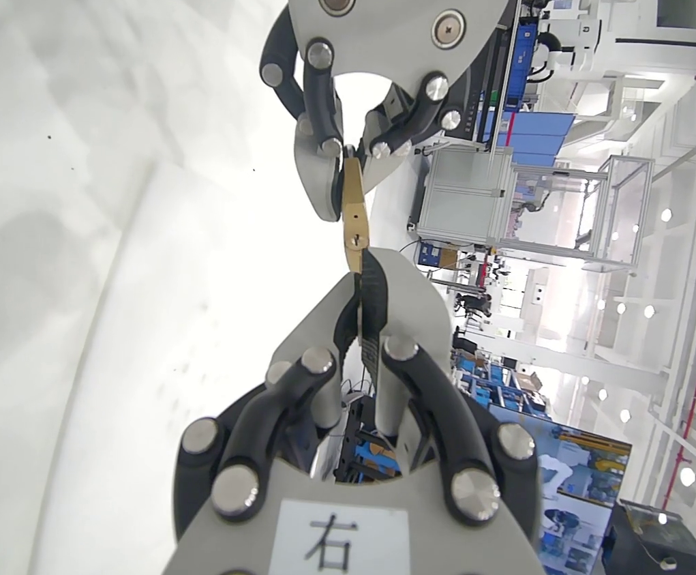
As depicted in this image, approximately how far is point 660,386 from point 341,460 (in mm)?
5118

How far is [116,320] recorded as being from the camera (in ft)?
0.676

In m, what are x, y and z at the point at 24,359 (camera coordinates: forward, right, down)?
(0.166, -0.173, 0.039)

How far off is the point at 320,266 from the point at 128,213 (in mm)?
253

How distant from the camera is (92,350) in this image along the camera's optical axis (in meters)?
0.197

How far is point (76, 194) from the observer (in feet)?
0.562

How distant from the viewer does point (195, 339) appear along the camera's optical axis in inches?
10.46

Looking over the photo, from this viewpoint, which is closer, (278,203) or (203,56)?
(203,56)

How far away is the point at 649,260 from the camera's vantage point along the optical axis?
5.089 meters

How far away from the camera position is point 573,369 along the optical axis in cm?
517.6

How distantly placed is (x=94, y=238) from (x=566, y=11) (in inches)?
175.96

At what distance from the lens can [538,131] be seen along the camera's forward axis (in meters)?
4.691

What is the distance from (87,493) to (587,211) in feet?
10.948

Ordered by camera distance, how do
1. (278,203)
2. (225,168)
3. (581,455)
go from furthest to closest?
(581,455), (278,203), (225,168)

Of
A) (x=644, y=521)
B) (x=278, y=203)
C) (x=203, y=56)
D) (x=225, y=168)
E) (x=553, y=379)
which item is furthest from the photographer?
(x=553, y=379)

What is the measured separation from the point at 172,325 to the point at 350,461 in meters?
2.676

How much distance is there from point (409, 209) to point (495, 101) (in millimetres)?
1108

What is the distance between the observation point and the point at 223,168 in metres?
0.256

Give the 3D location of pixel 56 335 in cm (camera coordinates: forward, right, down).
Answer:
(17.8, -16.4, 2.7)

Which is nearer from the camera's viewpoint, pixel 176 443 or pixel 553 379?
pixel 176 443

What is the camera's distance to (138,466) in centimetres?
24.1

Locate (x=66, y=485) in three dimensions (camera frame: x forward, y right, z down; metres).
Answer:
(0.196, -0.177, 0.125)

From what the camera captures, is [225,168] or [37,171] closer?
[37,171]
